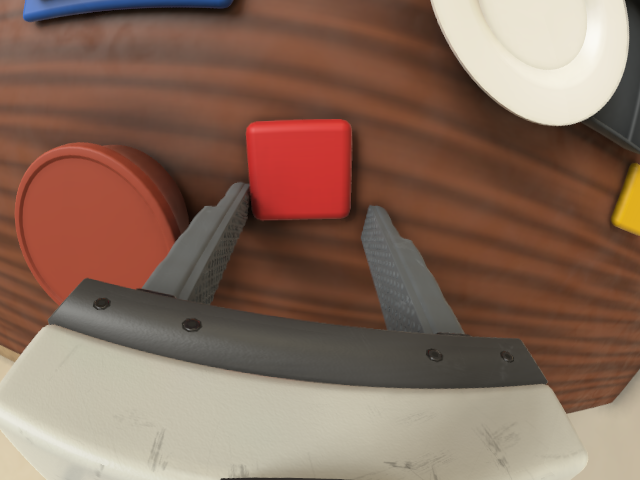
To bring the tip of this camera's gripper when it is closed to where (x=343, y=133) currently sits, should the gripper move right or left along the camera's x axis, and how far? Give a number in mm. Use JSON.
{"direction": "right", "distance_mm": 21}

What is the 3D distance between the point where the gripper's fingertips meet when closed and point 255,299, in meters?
0.079

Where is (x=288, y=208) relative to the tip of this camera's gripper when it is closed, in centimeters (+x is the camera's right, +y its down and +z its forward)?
(-1.1, -0.1, -1.5)

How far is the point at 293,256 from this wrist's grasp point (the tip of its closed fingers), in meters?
0.034

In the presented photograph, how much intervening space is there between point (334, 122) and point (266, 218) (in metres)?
0.069

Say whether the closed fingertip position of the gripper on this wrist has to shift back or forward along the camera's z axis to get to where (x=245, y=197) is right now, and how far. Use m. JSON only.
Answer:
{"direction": "back", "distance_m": 0.024}

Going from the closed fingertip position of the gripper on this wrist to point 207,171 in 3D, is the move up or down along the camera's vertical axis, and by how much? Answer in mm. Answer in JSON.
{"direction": "up", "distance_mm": 24}

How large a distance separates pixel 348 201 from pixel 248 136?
0.226ft

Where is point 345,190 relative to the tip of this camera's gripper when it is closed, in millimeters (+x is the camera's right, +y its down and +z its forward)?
(23, -11, -18)

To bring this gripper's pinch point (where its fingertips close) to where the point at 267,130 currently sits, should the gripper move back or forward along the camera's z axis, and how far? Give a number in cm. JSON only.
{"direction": "back", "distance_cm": 3.5}

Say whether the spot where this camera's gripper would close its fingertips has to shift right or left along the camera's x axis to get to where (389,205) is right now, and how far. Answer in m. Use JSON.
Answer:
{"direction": "right", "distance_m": 0.052}

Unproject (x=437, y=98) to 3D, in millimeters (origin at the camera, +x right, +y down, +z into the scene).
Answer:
(70, -84, 176)

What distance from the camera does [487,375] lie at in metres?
0.071

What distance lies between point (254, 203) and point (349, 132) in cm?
6.8

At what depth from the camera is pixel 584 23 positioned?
119mm

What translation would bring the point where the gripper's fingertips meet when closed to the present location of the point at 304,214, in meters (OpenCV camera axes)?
(-0.001, 0.003, -0.013)

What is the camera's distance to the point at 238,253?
0.220m

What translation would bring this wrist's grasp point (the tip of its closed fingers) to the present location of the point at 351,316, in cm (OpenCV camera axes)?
(3.2, 7.6, 3.9)

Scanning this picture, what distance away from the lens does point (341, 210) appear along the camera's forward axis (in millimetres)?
194

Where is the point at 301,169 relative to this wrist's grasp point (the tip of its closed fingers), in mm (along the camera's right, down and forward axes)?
(-2, -22, -25)
